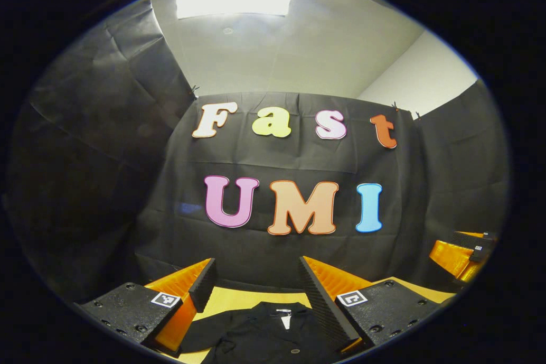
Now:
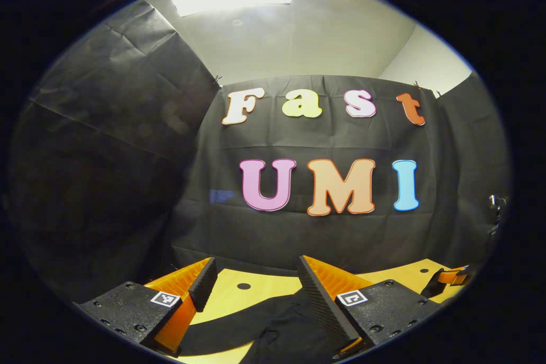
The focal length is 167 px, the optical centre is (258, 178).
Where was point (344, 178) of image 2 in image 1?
[305, 200]
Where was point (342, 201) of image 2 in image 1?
[303, 222]
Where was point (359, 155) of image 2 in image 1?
[323, 178]
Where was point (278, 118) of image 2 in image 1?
[246, 135]
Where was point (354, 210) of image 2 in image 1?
[314, 231]
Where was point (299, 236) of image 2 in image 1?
[259, 253]
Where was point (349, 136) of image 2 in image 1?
[315, 157]
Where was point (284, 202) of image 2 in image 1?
[245, 220]
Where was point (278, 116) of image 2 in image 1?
[247, 133]
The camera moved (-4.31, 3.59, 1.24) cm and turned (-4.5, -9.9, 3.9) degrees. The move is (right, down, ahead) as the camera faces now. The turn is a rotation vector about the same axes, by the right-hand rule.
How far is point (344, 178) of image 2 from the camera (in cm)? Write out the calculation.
In image 1: (305, 200)
Lens distortion: too large to triangulate
Estimated depth: about 72.9 cm
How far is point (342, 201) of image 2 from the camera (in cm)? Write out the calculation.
In image 1: (303, 222)
Lens distortion: too large to triangulate
Estimated depth: about 71.5 cm
